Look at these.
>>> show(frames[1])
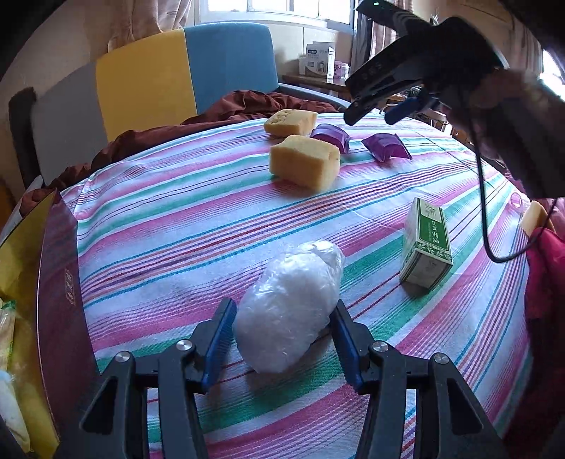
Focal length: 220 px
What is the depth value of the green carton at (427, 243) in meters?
approximately 0.121 metres
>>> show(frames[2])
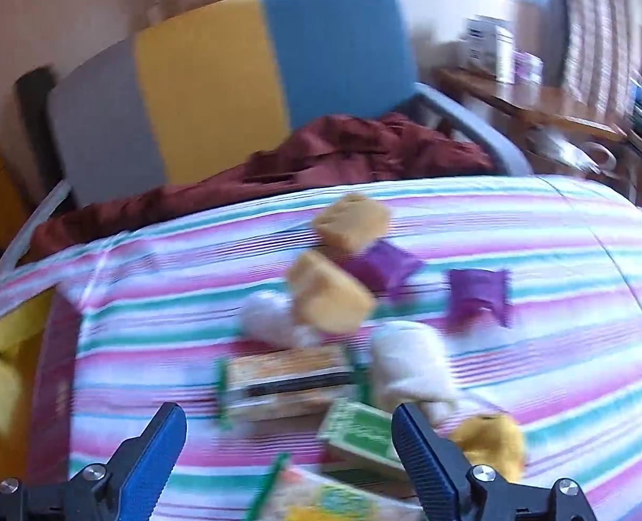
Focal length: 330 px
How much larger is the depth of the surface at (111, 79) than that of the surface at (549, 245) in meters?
approximately 0.395 metres
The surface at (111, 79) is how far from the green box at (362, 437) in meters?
approximately 1.067 metres
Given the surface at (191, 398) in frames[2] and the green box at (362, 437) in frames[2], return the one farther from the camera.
the surface at (191, 398) in frames[2]
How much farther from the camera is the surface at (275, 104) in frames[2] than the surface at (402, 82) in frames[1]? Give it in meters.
0.696 metres
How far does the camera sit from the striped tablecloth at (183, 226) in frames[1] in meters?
approximately 0.170 metres
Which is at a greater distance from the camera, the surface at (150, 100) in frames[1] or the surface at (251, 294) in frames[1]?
the surface at (150, 100) in frames[1]
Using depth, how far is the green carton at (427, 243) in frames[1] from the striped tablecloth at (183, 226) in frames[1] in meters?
approximately 0.188 metres
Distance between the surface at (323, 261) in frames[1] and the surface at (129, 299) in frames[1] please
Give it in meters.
approximately 0.130 metres
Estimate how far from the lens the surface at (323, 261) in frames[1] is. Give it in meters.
approximately 0.106 metres
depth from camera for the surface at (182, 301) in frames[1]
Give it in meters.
approximately 0.124 metres
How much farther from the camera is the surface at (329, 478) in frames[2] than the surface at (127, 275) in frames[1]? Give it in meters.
0.046 metres
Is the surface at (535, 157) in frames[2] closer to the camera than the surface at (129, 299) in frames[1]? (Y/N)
N
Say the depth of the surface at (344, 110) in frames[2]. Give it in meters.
approximately 0.842 metres
